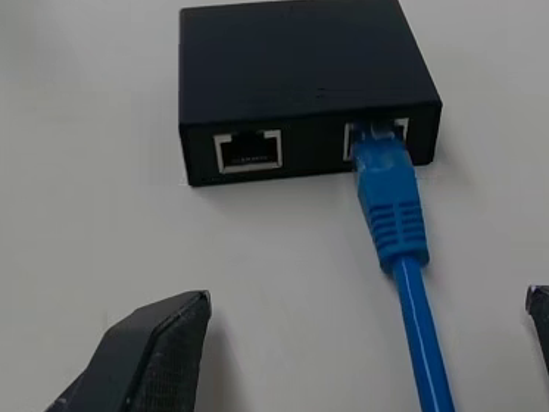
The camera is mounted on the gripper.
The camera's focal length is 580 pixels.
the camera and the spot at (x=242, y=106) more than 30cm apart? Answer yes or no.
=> no
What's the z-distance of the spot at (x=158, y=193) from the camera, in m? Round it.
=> It's 0.15m away.
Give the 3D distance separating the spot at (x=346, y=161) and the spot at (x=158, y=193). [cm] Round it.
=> Estimated: 5cm.
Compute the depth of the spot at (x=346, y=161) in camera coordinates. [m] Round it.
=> Its depth is about 0.14m.
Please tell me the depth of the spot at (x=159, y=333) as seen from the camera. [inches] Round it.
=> It's 3in away.
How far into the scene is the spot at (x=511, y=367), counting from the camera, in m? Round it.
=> Approximately 0.11m.
